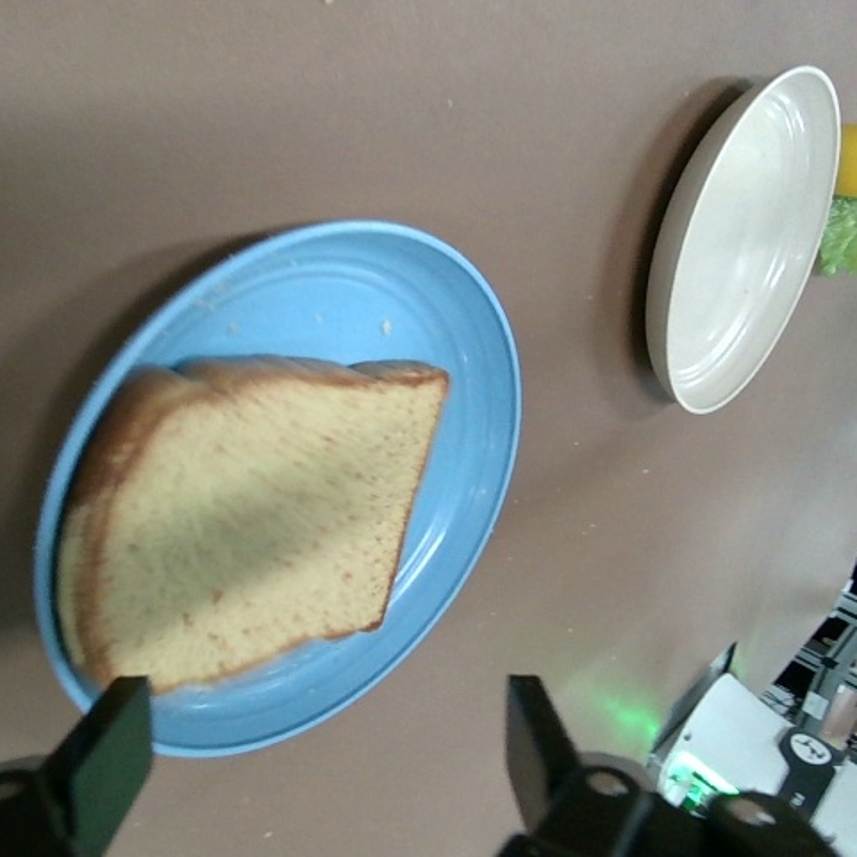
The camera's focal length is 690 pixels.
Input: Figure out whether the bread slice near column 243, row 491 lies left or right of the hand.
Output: left
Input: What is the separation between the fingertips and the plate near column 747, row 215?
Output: ~15.8 inches
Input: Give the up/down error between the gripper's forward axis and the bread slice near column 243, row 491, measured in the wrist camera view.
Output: up: 1.6 inches
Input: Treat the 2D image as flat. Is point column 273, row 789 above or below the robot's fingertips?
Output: below
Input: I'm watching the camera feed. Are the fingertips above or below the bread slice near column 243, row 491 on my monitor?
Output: below
